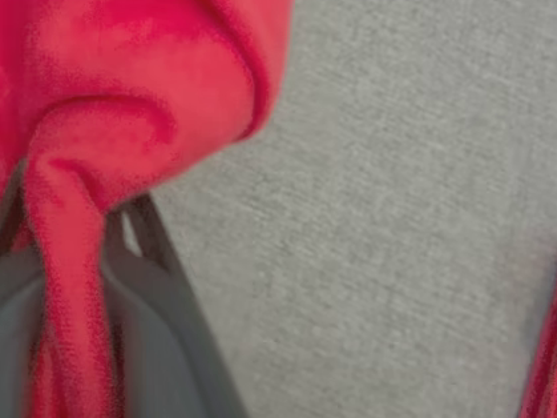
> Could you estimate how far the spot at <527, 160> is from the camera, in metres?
About 0.220 metres from the camera.
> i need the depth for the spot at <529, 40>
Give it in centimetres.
Estimated at 23.1 centimetres.
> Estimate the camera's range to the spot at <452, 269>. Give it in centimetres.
20.2 centimetres from the camera.
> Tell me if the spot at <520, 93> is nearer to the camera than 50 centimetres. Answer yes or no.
Yes.
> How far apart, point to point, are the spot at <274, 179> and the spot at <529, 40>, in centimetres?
Just about 10.3 centimetres.
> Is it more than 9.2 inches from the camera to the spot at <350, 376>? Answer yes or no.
No.
